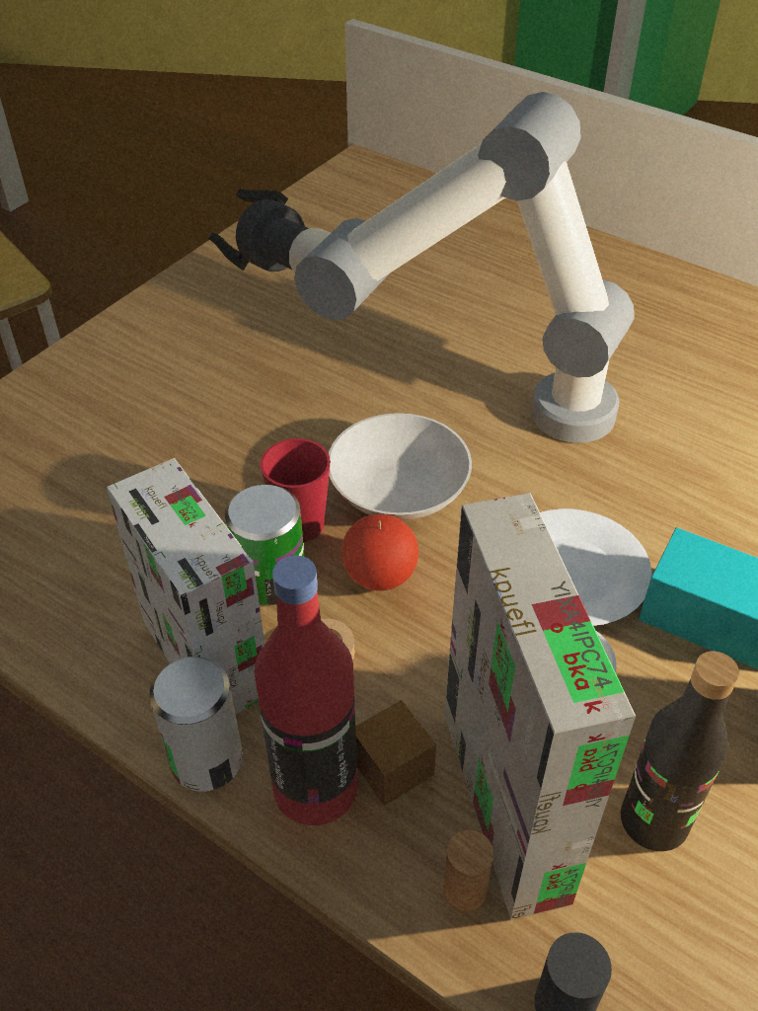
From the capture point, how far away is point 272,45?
3746 millimetres

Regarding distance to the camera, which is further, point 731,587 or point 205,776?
point 731,587

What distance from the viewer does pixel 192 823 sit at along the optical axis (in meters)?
0.923

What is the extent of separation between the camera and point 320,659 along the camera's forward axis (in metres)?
0.753

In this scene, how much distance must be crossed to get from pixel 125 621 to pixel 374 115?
39.52 inches

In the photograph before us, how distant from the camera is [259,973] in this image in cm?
164.0

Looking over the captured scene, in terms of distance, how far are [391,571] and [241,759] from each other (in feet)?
0.773

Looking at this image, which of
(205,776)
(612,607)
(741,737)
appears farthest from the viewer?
(612,607)

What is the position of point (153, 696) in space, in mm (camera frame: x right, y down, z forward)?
(-186, 157, 849)

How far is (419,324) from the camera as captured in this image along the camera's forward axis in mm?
1392

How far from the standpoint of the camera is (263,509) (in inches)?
39.68

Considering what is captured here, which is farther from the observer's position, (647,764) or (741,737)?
(741,737)

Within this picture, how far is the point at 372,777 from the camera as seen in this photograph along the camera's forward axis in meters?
0.907

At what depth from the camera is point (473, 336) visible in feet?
4.507

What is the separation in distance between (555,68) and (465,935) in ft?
10.622

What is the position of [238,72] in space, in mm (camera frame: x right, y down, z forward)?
(-523, -1609, 3835)

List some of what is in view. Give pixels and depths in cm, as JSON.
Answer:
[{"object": "cup", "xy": [300, 470], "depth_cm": 112.0}, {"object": "can", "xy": [197, 723], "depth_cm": 83.7}]

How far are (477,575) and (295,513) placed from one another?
298mm
